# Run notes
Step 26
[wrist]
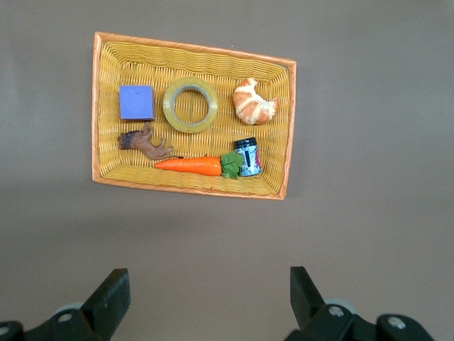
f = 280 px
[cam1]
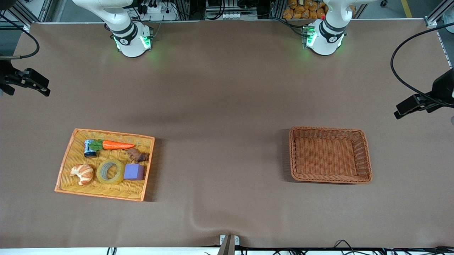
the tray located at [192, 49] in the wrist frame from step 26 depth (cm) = 53
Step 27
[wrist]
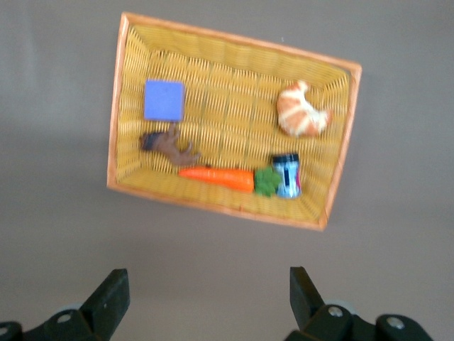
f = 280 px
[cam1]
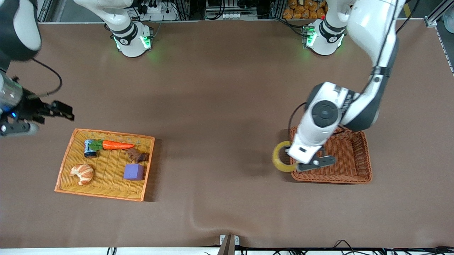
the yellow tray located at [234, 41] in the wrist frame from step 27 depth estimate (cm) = 43
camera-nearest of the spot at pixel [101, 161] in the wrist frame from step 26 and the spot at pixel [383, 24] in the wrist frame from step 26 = spot at pixel [101, 161] in the wrist frame from step 26
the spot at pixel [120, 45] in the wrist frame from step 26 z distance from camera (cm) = 52
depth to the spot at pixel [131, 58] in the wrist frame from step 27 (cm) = 45
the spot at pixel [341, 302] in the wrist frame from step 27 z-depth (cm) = 57
